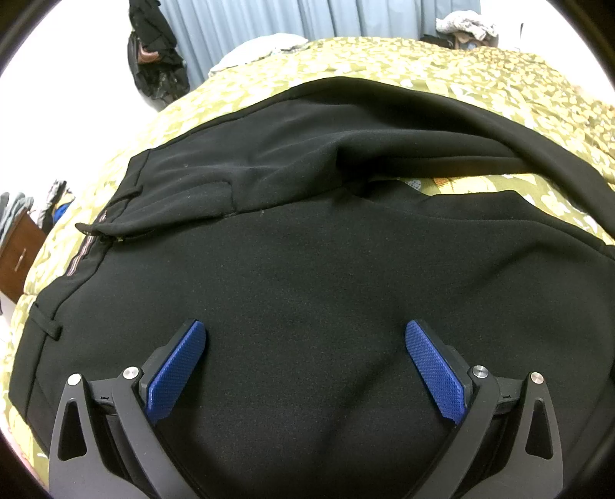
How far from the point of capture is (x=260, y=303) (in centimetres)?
10.1

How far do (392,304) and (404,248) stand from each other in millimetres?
28

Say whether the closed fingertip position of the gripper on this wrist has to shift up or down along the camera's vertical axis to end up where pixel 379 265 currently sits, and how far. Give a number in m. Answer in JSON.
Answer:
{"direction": "up", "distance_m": 0.030}

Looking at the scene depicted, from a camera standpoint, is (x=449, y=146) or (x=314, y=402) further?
(x=449, y=146)

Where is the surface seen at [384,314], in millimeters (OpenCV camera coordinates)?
(33, 25, 92)

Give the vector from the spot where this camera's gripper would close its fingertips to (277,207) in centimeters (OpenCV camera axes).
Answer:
(-1.6, -6.2, 0.5)

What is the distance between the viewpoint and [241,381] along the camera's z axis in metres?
0.082

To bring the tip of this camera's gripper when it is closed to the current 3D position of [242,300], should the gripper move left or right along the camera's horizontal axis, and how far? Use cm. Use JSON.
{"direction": "left", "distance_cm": 2.8}

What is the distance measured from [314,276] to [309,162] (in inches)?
2.82

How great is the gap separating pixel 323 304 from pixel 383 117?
17.2 centimetres

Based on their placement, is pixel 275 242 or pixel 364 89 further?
pixel 364 89

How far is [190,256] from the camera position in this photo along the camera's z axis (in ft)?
0.408

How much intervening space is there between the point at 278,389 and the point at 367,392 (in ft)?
0.109

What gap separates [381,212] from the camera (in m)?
0.120

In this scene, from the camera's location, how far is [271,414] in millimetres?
73

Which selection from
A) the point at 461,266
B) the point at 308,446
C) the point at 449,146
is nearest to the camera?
the point at 308,446

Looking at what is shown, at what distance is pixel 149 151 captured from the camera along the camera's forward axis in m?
0.253

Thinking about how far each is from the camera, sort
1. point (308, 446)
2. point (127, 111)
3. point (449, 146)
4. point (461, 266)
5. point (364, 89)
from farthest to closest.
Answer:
point (127, 111) → point (364, 89) → point (449, 146) → point (461, 266) → point (308, 446)

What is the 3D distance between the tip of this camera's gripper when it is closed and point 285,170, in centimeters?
8.8

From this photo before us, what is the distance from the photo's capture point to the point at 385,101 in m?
0.169

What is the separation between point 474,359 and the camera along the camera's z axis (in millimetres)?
72

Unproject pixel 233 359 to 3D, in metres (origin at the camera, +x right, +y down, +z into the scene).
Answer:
(-0.030, 0.043, 0.089)

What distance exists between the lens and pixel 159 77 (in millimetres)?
1394

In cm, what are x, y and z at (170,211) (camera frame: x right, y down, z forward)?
(-9.4, -3.0, 14.6)

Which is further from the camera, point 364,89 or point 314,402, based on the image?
point 364,89

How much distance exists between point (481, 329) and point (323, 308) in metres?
0.073

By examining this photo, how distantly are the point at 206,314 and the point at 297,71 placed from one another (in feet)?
1.800
